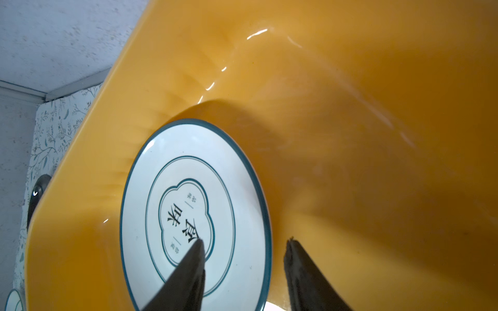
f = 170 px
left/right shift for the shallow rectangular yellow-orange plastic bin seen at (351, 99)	right 6.6 cm
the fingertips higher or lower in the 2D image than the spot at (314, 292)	higher
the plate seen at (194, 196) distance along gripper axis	5.9 cm
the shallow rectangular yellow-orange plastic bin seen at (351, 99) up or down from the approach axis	up
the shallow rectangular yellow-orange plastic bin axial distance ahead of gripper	4.7 cm
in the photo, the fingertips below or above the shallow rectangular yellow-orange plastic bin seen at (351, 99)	below
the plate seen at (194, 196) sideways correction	left 4.5 cm
